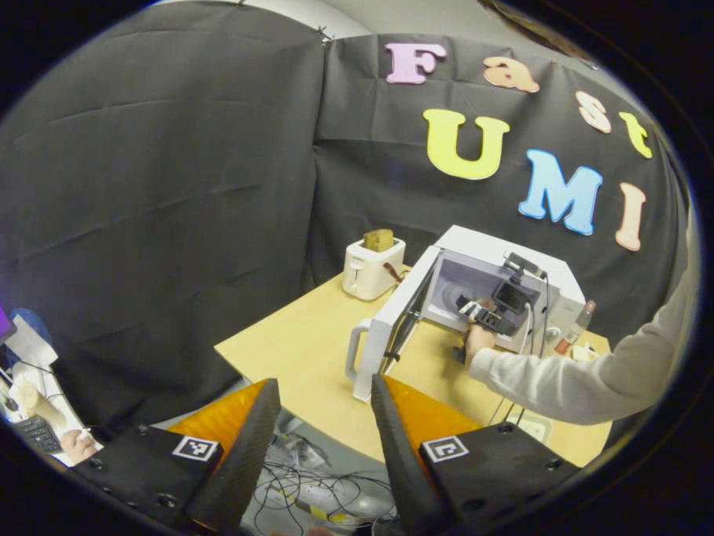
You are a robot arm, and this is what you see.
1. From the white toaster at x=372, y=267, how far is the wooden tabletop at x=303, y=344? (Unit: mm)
327
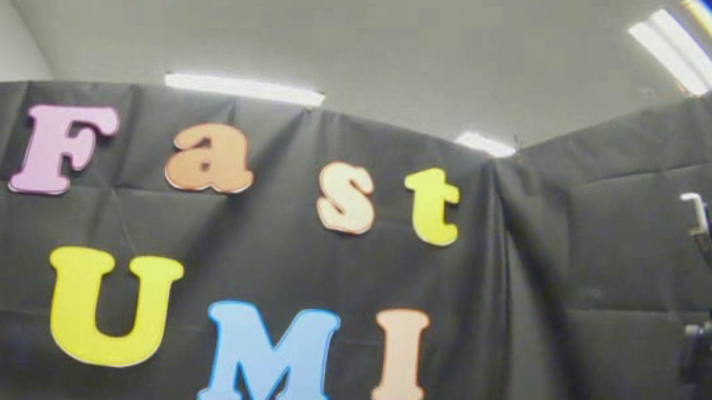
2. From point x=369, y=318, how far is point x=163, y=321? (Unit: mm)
602
